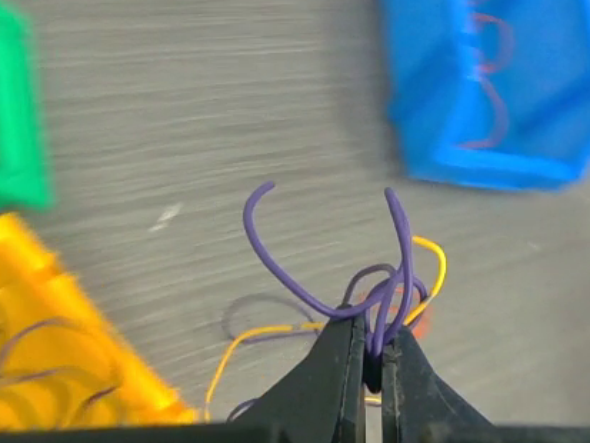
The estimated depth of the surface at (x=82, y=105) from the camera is 429 mm.
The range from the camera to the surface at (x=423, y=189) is 502 mm.
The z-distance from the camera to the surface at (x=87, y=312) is 309 mm.
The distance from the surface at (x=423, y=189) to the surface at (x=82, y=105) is 257 mm.
